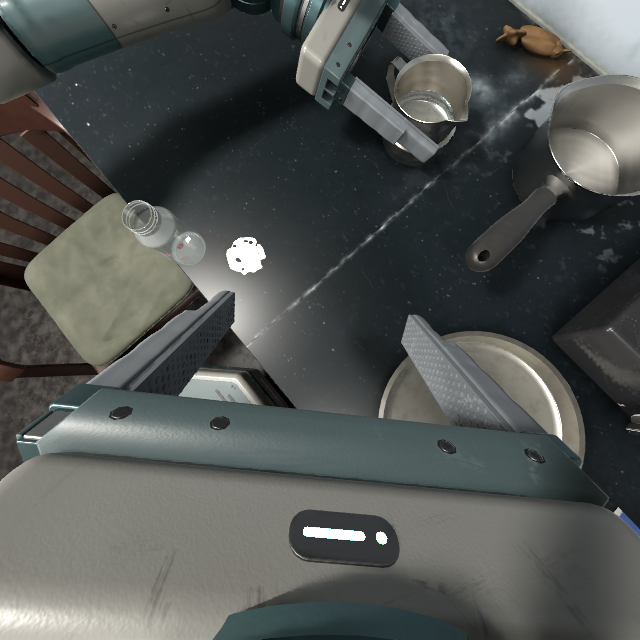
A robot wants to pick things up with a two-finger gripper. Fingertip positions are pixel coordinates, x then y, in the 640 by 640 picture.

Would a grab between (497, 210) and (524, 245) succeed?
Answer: Yes

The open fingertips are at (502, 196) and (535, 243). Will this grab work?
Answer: Yes

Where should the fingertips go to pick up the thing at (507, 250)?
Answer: [[507, 201], [536, 233]]

